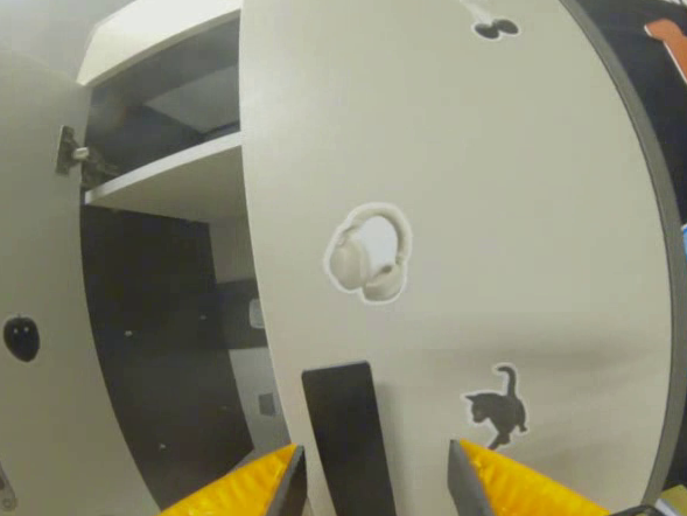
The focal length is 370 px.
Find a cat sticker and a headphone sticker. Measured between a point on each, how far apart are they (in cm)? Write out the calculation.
Cat sticker: at (498, 408), depth: about 19.6 cm
Headphone sticker: at (369, 246), depth: about 19.7 cm
Gap in the image plane: about 12.6 cm
Depth gap = 19.7 - 19.6 = 0.1 cm
Total distance = sqrt(gap in the image plane^2 + depth gap^2) = sqrt(12.6^2 + 0.1^2) = 12.6 cm
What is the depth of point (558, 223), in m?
0.188
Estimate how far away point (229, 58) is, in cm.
32.9
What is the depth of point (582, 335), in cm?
19.0
